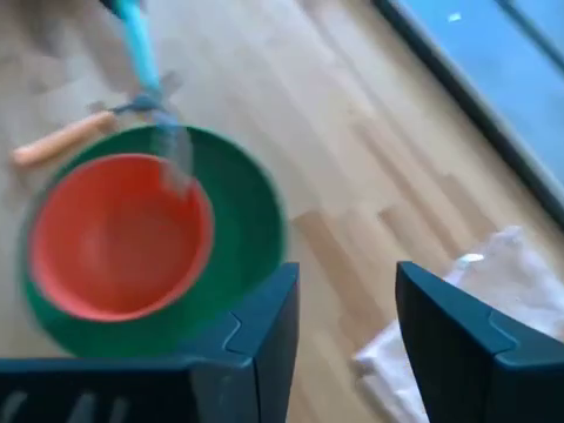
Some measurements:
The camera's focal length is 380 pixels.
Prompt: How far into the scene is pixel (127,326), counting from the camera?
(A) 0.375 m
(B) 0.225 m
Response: A

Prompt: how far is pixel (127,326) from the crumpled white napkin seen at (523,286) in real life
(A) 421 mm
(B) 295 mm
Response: A

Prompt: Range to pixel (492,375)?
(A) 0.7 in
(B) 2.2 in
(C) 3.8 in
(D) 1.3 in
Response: B

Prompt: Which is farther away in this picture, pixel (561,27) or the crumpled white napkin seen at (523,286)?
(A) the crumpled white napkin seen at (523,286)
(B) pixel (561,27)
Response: B

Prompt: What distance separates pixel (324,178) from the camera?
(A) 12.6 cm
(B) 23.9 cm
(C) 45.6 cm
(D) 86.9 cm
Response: C

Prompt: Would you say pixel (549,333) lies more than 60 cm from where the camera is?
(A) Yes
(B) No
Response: B

